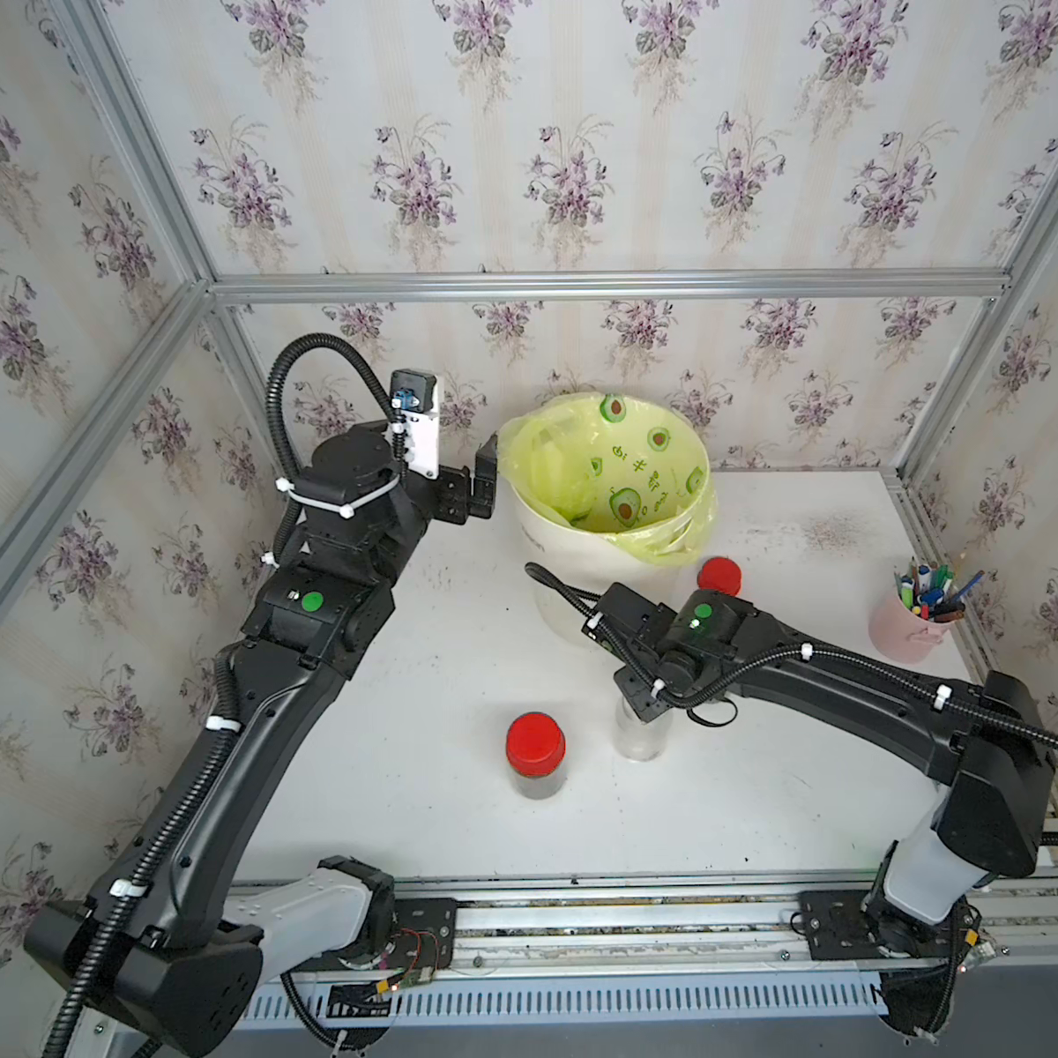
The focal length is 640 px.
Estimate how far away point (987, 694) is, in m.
0.46
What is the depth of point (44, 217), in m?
0.69
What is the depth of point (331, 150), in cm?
85.0
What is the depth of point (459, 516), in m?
0.61
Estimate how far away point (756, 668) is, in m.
0.52
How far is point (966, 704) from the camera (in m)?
0.46
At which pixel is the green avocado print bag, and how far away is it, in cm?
(636, 473), 95.7 cm
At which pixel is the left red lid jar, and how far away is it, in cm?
(536, 743), 77.2 cm
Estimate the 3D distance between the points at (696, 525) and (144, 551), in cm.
73.8
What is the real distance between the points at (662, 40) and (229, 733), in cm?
87.1
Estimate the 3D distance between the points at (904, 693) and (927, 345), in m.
0.82
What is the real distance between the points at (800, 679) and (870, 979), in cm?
46.9
